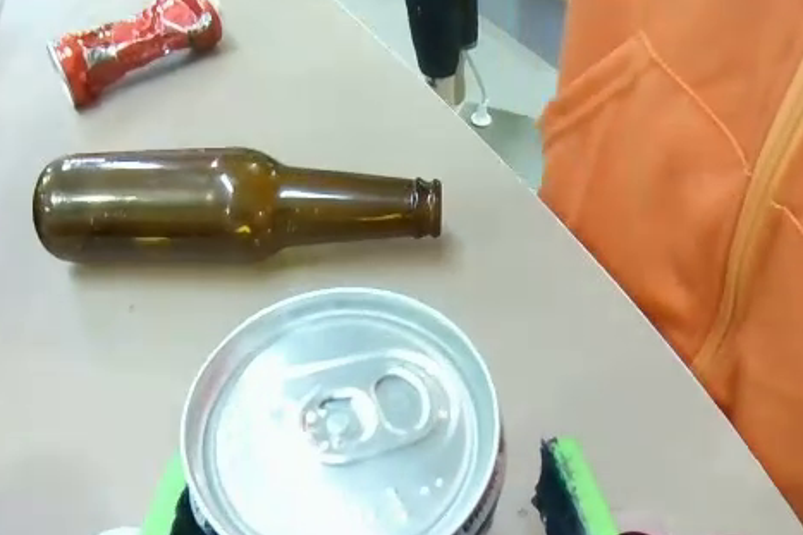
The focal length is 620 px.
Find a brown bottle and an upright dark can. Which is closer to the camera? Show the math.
Brown bottle: pixel (227, 207), depth ≈ 26.4 cm
Upright dark can: pixel (343, 430), depth ≈ 10.3 cm
Comparison: 10.3 < 26.4
Answer: upright dark can
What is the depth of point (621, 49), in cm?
24.8
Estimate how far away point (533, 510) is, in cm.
21.0
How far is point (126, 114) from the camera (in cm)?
38.9
